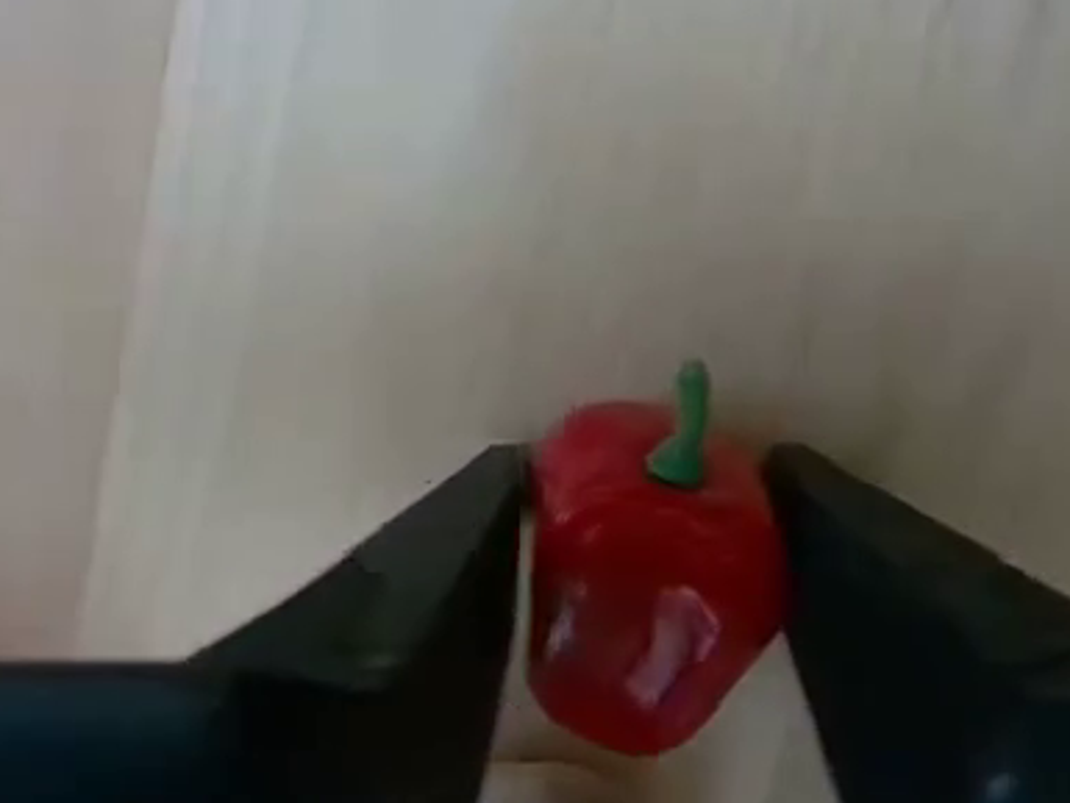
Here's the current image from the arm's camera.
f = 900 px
I need the length of the small red pepper located at x=646, y=595.
1.5 inches

The small red pepper located at x=646, y=595: how wide?
1.0 inches

If I'm looking through this camera, how far away is the small red pepper located at x=646, y=595?
3.5 inches

